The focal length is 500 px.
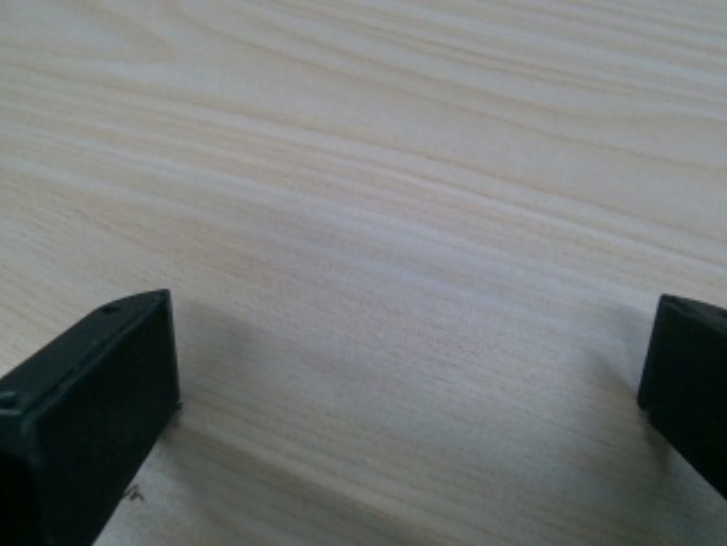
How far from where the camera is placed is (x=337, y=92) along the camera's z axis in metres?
0.138

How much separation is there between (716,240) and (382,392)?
0.288 ft

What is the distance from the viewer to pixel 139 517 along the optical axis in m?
0.091

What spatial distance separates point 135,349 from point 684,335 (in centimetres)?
8.2

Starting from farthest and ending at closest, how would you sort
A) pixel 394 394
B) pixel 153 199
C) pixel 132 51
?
1. pixel 132 51
2. pixel 153 199
3. pixel 394 394

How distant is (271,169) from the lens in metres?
0.126

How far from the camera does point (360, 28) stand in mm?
150

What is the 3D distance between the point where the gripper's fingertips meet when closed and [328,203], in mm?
30

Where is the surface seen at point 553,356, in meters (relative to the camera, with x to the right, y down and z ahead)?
(0.040, 0.018, 0.105)

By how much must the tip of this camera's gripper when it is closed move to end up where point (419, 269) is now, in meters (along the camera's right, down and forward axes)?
(0.005, -0.007, 0.001)

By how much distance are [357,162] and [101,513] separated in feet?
0.305

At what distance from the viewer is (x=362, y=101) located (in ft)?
0.449

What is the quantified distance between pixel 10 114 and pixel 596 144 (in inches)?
6.26

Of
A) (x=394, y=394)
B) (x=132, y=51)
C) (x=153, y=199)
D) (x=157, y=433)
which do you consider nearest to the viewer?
(x=157, y=433)

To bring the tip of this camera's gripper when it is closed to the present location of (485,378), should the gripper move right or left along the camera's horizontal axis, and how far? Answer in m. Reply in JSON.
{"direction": "right", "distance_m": 0.018}

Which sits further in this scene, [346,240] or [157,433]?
[346,240]

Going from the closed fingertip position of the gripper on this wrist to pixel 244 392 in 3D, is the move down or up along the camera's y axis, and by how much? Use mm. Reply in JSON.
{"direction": "down", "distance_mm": 18}

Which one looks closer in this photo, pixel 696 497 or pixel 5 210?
pixel 696 497

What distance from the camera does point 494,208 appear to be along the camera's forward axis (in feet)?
0.398

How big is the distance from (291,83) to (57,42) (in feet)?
0.244

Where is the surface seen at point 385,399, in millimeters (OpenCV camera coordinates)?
(4, 26, 101)

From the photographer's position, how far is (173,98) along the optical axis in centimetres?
13.7

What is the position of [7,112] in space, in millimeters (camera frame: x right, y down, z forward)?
(-98, -44, 135)

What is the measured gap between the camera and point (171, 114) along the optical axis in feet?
0.440

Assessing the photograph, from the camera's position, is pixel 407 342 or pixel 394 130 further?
pixel 394 130

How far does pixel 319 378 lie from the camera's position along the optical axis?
0.337 feet

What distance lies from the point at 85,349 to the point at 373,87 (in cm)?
10.5
